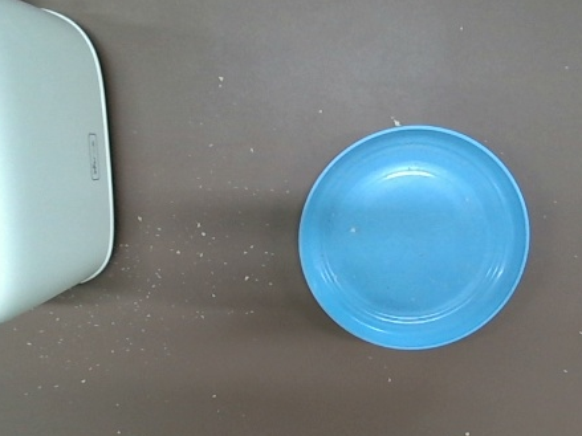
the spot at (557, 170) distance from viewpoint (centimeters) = 44.0
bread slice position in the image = Not in the image.
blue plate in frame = 1.
